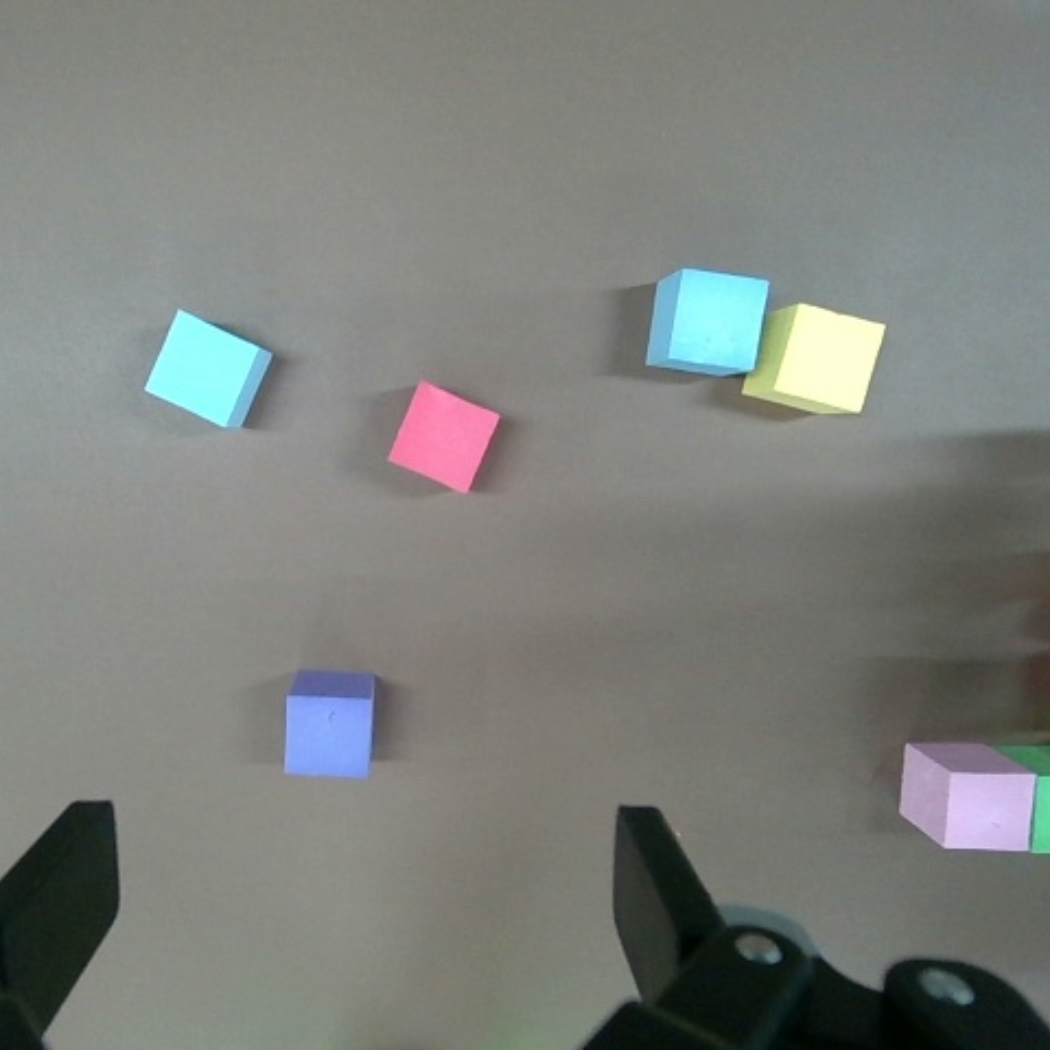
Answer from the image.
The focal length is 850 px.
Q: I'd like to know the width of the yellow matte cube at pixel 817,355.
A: 0.074 m
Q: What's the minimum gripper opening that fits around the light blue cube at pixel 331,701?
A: 0.061 m
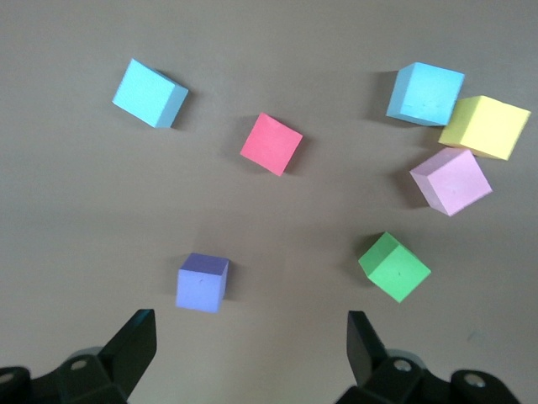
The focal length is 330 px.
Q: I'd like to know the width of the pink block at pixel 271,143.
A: 0.059 m
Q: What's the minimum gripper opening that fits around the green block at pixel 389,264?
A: 0.079 m
